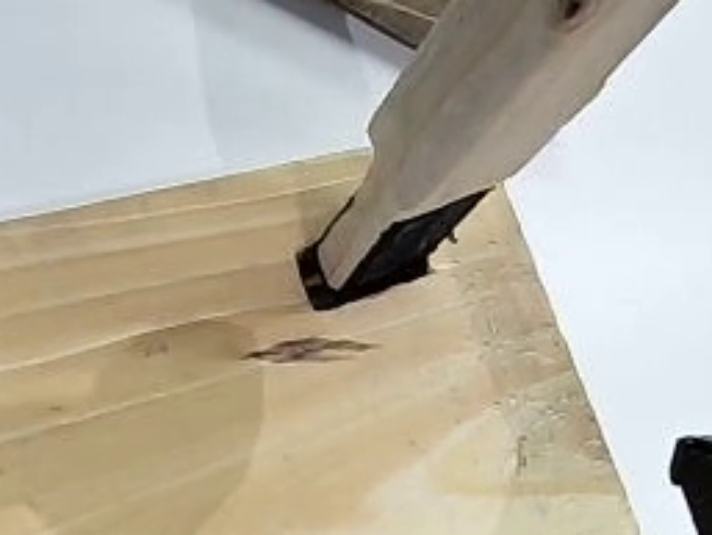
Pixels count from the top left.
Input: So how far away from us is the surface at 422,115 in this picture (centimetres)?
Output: 15.4 cm
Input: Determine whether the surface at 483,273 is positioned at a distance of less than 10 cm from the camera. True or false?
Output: False
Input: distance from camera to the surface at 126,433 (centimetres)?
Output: 14.2 cm
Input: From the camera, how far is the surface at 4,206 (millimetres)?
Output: 170 mm
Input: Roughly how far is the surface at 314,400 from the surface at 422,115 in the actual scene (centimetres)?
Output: 5.7 cm
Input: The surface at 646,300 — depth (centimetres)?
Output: 28.8 cm
